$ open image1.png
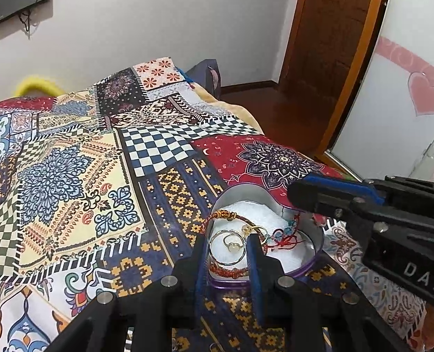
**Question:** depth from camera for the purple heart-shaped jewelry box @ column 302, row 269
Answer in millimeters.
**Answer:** It's 138 millimeters away.

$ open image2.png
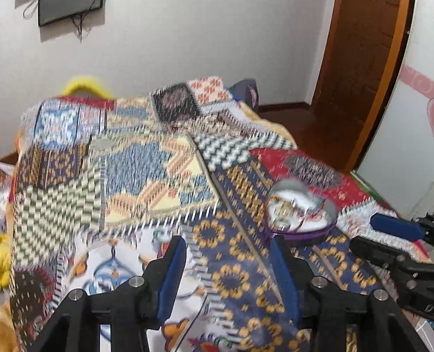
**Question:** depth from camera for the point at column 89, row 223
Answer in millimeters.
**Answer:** Somewhere near 249 millimeters.

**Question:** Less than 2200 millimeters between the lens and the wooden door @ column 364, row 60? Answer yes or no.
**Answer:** yes

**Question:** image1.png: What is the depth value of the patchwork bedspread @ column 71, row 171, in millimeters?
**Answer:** 231 millimeters from the camera.

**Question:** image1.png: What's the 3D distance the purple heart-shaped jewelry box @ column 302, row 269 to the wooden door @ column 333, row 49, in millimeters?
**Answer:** Roughly 1836 millimeters in a straight line.

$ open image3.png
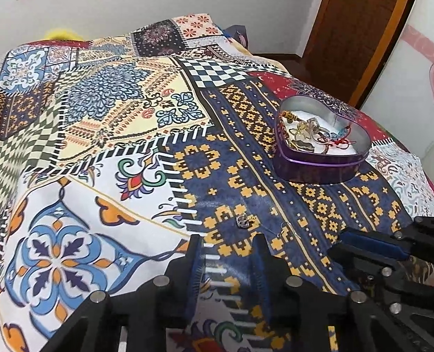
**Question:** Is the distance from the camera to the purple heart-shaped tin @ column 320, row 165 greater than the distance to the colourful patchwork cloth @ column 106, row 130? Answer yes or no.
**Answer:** no

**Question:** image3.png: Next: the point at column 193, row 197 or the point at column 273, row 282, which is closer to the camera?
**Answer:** The nearer one is the point at column 273, row 282.

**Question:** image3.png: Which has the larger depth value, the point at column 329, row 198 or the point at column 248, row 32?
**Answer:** It would be the point at column 248, row 32.

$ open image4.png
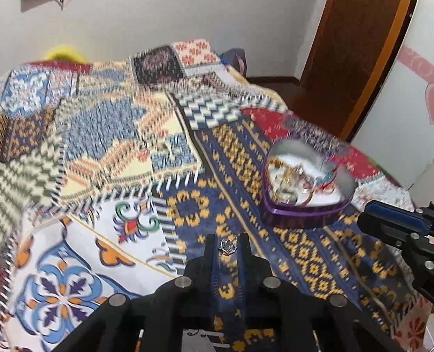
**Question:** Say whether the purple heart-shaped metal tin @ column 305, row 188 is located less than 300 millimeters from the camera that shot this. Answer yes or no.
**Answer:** yes

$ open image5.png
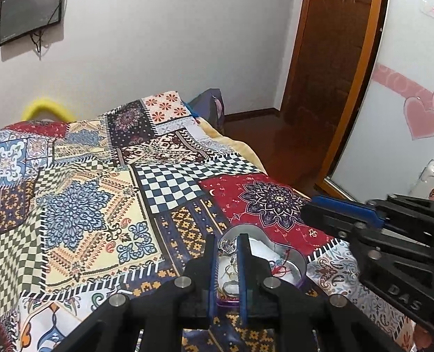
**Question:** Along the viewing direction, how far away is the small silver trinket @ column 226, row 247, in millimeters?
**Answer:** Depth: 229 millimeters.

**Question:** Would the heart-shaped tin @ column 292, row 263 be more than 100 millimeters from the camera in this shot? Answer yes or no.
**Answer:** yes

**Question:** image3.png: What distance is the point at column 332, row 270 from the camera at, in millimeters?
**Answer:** The point at column 332, row 270 sits about 126 millimeters away.

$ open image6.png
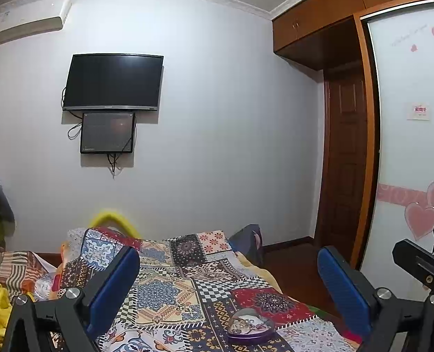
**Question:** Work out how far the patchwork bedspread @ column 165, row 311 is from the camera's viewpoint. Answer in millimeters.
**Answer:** The depth is 434 millimeters.

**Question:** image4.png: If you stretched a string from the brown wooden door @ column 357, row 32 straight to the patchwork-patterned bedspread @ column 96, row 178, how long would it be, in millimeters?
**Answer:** They're about 1984 millimeters apart.

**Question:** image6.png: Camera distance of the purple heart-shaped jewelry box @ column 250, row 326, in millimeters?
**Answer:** It's roughly 365 millimeters from the lens.

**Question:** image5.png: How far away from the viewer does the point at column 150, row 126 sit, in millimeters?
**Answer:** The depth is 620 millimeters.

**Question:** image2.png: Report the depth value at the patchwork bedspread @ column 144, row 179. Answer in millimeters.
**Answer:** I'd estimate 322 millimeters.

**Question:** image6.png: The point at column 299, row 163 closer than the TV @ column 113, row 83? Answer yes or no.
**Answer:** no

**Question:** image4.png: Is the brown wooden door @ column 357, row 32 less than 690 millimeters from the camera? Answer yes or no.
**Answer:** no

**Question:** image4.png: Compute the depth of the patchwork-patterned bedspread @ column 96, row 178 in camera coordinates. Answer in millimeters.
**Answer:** Looks like 207 millimeters.

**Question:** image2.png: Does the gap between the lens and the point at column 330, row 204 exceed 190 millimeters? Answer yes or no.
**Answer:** yes

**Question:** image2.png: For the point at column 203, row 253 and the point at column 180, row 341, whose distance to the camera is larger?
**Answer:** the point at column 203, row 253

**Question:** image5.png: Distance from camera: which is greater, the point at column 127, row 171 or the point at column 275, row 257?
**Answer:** The point at column 127, row 171 is deeper.

